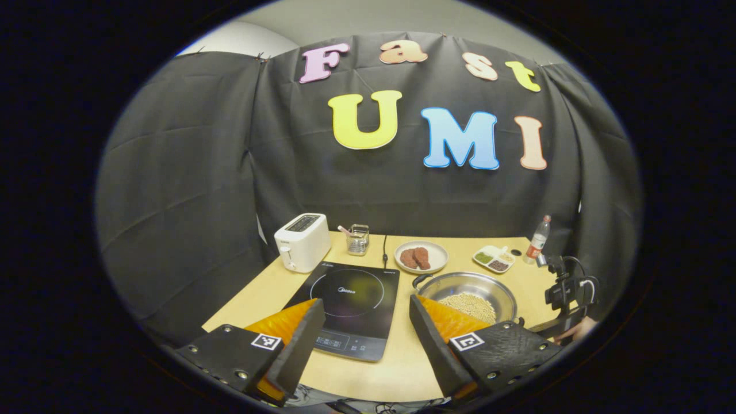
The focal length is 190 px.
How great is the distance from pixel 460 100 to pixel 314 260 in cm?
103.8

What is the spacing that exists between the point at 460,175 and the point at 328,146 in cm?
65.9

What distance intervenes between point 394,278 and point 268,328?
1.629ft

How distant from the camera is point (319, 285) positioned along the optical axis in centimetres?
50.9

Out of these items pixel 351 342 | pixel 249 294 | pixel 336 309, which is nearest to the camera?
pixel 351 342

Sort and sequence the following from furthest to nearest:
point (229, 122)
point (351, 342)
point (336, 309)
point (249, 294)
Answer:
point (229, 122) → point (249, 294) → point (336, 309) → point (351, 342)

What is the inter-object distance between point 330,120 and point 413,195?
0.590 m

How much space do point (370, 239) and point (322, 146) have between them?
58.3cm

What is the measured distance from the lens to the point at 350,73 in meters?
0.680

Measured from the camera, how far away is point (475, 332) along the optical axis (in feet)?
0.233

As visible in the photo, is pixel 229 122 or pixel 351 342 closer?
pixel 351 342

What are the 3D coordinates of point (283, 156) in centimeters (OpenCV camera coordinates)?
(-46.8, -34.3, 90.8)

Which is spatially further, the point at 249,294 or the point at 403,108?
the point at 403,108

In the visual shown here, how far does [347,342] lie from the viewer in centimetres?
30.5

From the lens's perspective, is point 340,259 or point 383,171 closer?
point 340,259

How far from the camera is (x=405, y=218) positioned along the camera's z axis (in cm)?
91.3

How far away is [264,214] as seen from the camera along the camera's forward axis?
1076mm

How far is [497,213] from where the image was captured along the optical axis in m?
0.791

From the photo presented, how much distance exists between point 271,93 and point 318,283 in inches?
46.13

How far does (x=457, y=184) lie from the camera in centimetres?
79.6

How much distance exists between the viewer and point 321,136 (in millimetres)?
832

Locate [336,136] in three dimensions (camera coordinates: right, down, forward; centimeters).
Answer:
(-15.3, -40.9, 81.7)

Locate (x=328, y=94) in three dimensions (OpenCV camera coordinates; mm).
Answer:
(-201, -671, 742)
